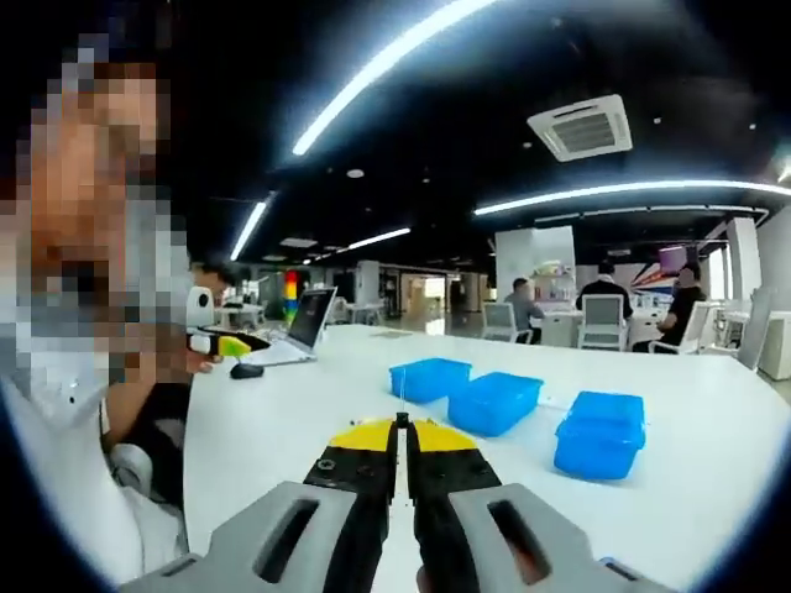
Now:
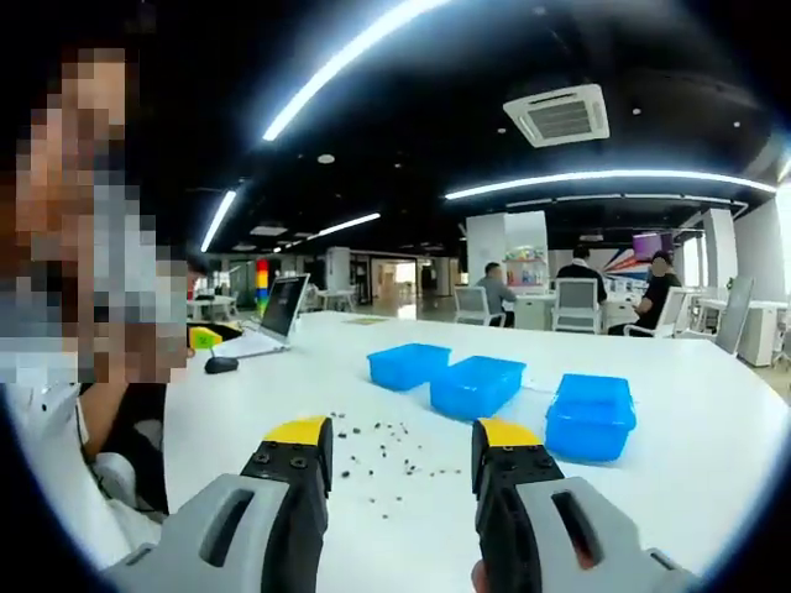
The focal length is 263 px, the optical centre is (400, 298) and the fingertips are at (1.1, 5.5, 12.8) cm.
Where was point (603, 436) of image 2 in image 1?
[612, 455]
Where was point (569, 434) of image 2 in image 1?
[579, 452]
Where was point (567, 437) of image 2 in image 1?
[577, 455]
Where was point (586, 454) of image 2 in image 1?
[594, 472]
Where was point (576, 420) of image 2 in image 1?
[587, 438]
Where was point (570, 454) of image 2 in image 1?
[580, 471]
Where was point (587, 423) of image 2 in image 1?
[598, 441]
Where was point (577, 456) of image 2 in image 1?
[586, 474]
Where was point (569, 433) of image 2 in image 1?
[579, 450]
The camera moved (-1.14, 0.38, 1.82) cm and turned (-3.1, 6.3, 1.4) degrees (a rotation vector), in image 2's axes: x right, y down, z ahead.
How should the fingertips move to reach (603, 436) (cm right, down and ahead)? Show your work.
In image 1: (612, 455)
Lens distortion: too large to triangulate
Depth ≈ 20.1 cm
Right of the camera ≈ 23.3 cm
Down from the camera ≈ 15.9 cm
Offset = (right, down, depth) - fingertips = (23.3, 15.9, 20.1) - (1.1, 5.5, 12.8) = (22.2, 10.4, 7.3) cm
Between the fingers? no
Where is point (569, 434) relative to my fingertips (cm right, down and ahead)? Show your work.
In image 1: (579, 452)
Lens distortion: too large to triangulate
Depth ≈ 23.4 cm
Right of the camera ≈ 20.1 cm
Down from the camera ≈ 16.2 cm
Offset = (right, down, depth) - fingertips = (20.1, 16.2, 23.4) - (1.1, 5.5, 12.8) = (19.0, 10.7, 10.6) cm
Between the fingers? no
